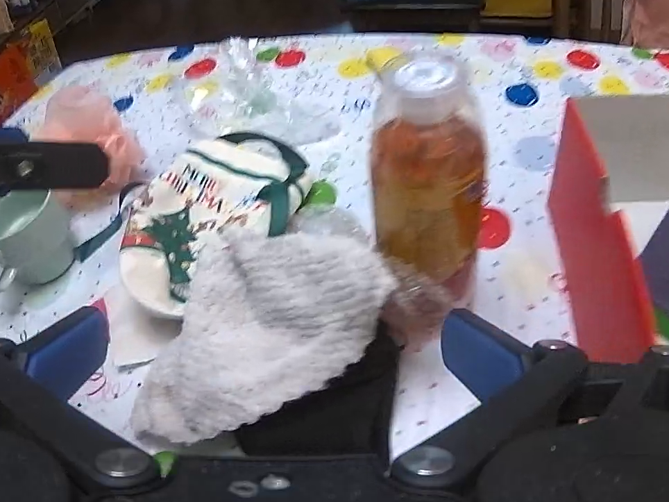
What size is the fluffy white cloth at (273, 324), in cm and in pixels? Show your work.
Real size ≈ 12.3 cm
Opposite edges: (227, 430), (313, 235)
Size in the image = √((313 - 227)² + (430 - 235)²) = 213 px
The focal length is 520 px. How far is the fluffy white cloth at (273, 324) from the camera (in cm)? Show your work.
Depth = focal length · real size / size in the image = 520 · 12.3 / 213 = 30.0 cm
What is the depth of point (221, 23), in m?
2.650
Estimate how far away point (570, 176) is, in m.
0.309
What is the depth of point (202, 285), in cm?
33.0
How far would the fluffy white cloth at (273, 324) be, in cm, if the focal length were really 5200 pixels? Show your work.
Depth = focal length · real size / size in the image = 5200 · 12.3 / 213 = 300.3 cm
